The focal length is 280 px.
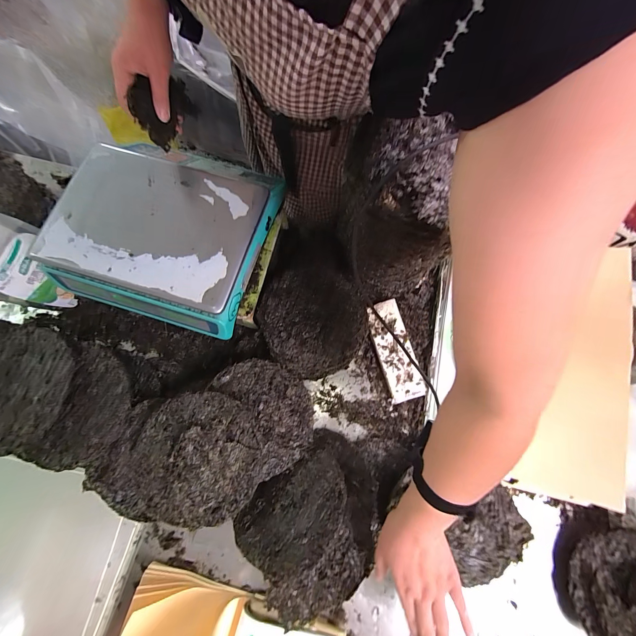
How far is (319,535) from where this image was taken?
0.416 metres

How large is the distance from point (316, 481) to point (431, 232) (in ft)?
1.351

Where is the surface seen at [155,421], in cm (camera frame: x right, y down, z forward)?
(-25.8, 16.4, 44.4)

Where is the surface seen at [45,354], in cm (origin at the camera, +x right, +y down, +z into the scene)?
(-45.1, 6.0, 46.3)

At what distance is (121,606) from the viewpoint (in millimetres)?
476

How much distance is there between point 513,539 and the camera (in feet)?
1.559

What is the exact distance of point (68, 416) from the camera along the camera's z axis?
45.4 cm

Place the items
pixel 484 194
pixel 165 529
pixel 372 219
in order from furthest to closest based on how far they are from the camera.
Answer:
pixel 165 529 → pixel 372 219 → pixel 484 194

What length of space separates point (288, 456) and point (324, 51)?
51.1 centimetres

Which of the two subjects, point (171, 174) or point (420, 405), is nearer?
point (171, 174)

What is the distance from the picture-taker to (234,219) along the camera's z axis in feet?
1.485

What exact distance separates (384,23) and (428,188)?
0.512 feet

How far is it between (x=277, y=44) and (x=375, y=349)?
48.6 centimetres

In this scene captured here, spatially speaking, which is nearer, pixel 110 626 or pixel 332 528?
pixel 332 528

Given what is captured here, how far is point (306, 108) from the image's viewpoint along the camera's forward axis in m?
0.269

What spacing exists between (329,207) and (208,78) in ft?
2.937

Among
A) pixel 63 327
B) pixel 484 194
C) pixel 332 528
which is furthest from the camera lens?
pixel 63 327

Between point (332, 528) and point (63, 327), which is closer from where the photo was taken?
point (332, 528)

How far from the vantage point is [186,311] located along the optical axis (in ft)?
1.479

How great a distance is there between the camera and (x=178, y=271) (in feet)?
1.407

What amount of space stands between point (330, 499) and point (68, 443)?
42.4 cm

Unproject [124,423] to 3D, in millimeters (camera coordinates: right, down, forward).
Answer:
(-316, 173, 459)

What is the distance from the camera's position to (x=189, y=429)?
0.433 m
